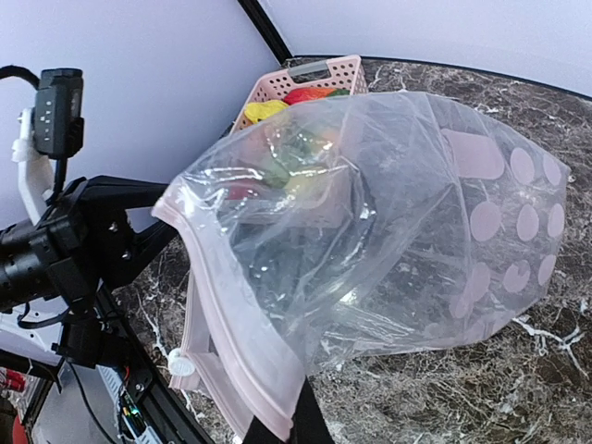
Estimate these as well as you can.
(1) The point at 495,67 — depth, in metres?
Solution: The point at 495,67 sits about 0.429m away.
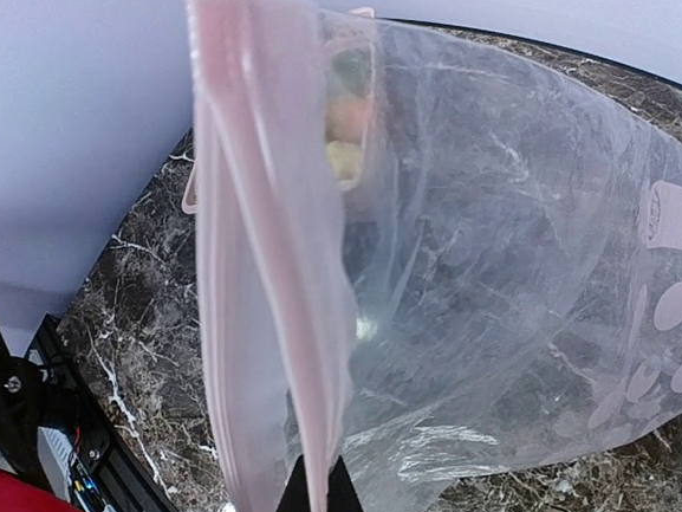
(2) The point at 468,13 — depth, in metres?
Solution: The point at 468,13 sits about 0.495m away.
